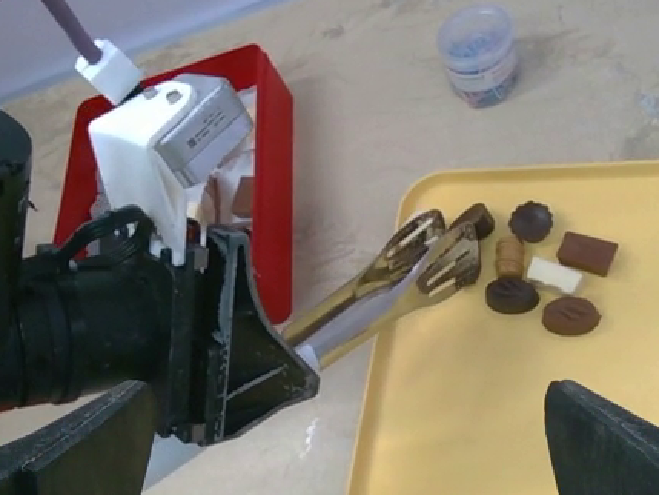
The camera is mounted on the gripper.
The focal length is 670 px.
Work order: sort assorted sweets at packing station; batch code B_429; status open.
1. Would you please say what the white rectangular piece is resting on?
The tray
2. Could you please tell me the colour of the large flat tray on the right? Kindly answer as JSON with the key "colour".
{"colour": "yellow"}
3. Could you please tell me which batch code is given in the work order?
The batch code given in the work order is B_429.
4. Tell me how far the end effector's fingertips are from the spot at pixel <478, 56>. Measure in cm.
43 cm
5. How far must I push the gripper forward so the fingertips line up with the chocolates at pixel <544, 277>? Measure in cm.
22 cm
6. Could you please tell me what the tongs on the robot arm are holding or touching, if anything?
The tongs appear to be holding a dark brown chocolate at their tips.
